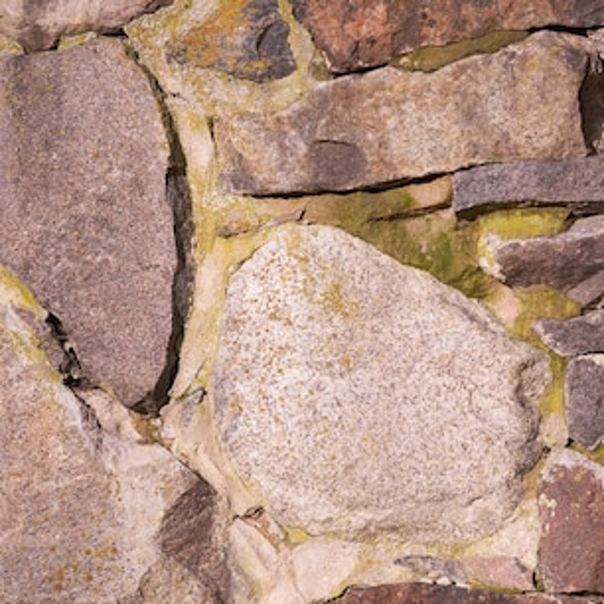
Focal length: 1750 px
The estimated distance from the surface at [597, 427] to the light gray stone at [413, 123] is 0.28 meters.
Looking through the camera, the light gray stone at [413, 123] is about 1.35 meters away.
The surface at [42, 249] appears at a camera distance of 1.37 meters.
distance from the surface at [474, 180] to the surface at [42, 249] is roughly 0.34 meters
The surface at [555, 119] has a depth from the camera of 1.34 meters.
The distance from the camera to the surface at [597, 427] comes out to 1.39 meters.
